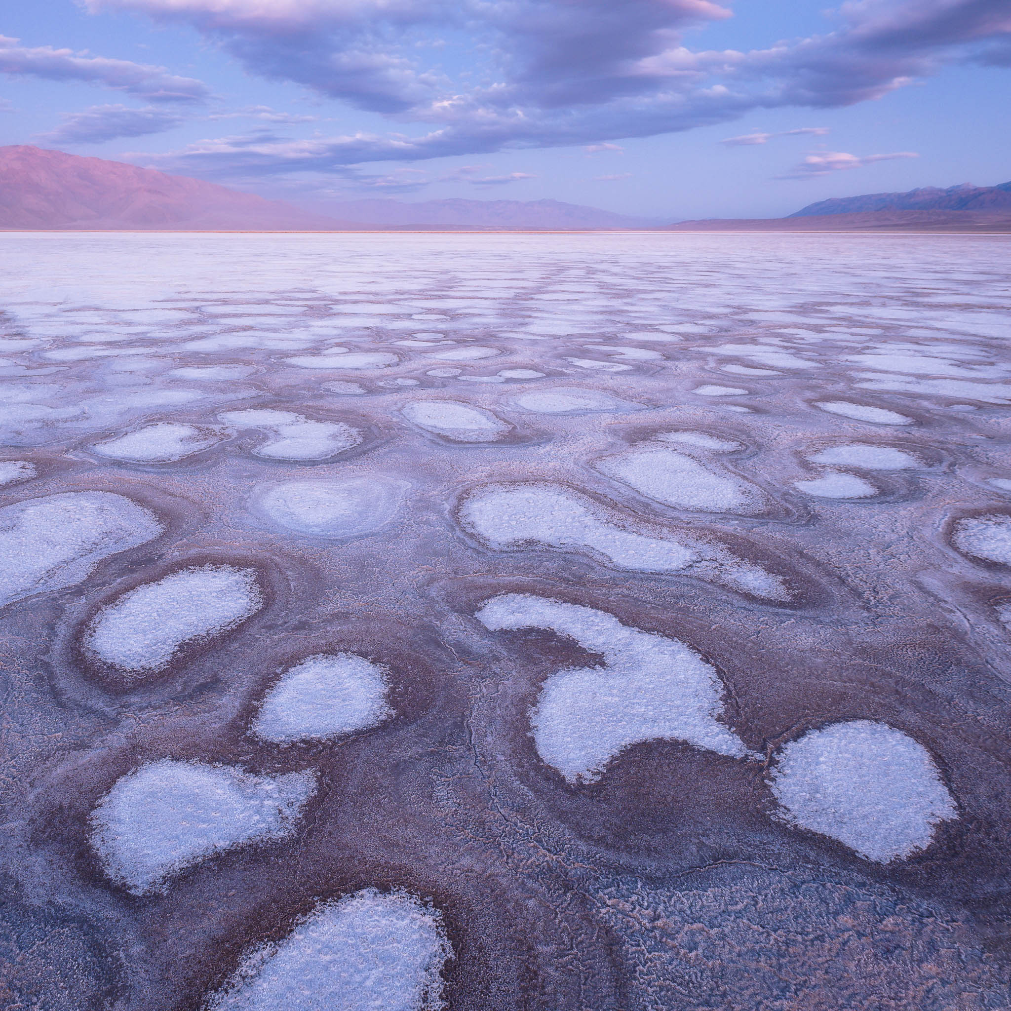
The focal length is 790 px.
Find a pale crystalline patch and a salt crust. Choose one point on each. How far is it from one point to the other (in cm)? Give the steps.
Pale crystalline patch: pixel (616, 688), depth ≈ 284.5 cm
Salt crust: pixel (602, 538), depth ≈ 388.3 cm
Difference across the image ≈ 50.5 cm
Depth difference = 388.3 − 284.5 = 103.8 cm
Total distance = √(difference across the image² + depth difference²) = √(50.5² + 103.8²) = 115.4 cm
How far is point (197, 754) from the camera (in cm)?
252.8
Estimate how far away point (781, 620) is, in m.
3.26
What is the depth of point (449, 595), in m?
3.38
